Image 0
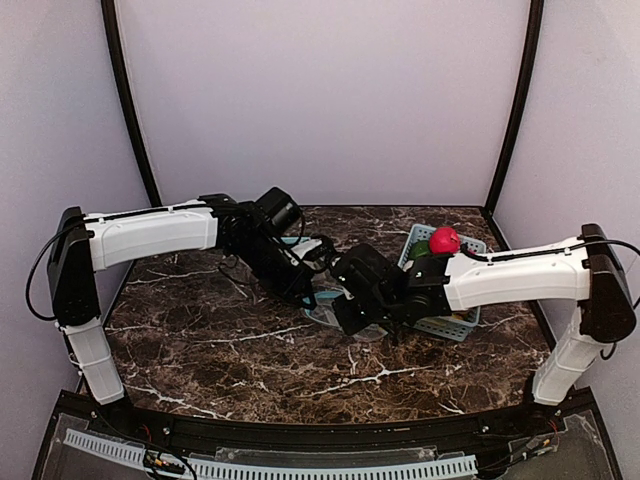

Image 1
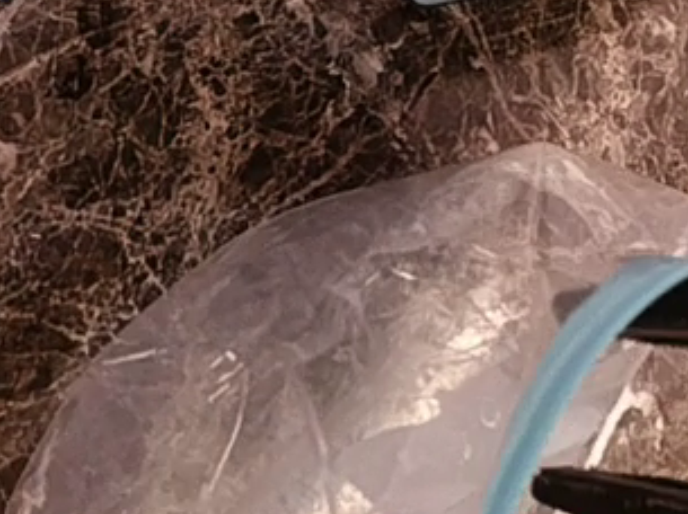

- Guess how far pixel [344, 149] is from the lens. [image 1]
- The camera is 22.7 centimeters from pixel [344, 149].
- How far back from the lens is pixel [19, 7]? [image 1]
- Its depth is about 19.5 centimeters.
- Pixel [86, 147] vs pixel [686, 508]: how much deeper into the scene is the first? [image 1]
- Just about 11.0 centimeters.
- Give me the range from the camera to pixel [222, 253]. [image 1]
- It's roughly 20.9 centimeters from the lens.
